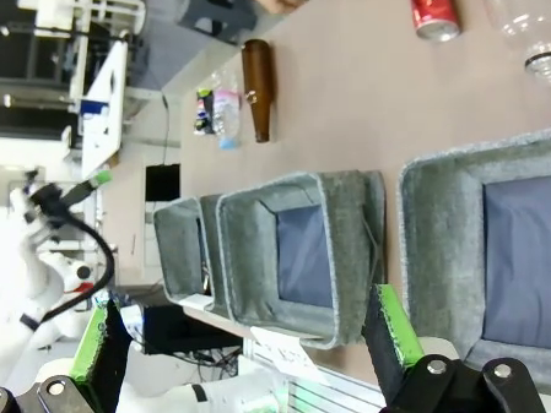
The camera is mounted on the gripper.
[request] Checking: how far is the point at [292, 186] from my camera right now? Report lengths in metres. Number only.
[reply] 0.650
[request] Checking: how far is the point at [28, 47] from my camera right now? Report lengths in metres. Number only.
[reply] 5.276
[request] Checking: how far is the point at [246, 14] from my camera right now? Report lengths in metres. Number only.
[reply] 2.553
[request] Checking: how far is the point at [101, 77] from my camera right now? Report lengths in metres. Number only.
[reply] 2.204
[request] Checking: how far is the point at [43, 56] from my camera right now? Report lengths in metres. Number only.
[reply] 5.375
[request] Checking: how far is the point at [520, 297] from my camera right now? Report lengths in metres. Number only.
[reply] 0.390
